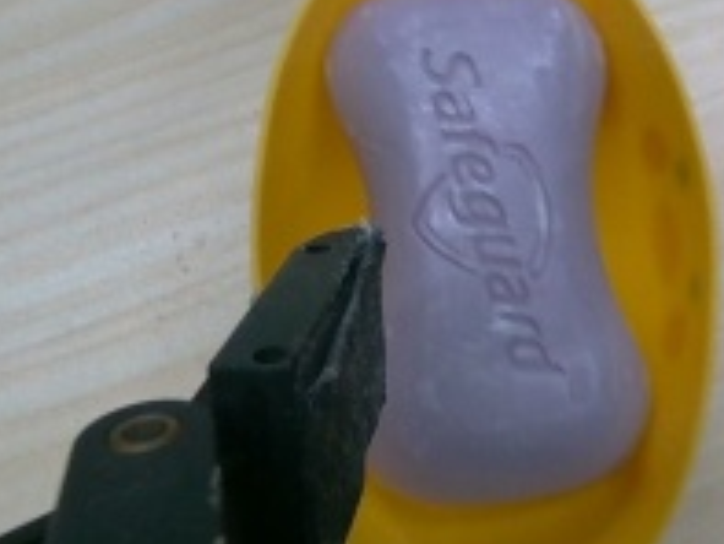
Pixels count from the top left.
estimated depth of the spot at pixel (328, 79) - 142 millimeters.
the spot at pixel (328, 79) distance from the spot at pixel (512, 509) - 81 millimeters.
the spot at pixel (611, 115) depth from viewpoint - 145 millimeters.
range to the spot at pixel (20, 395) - 191 millimeters.
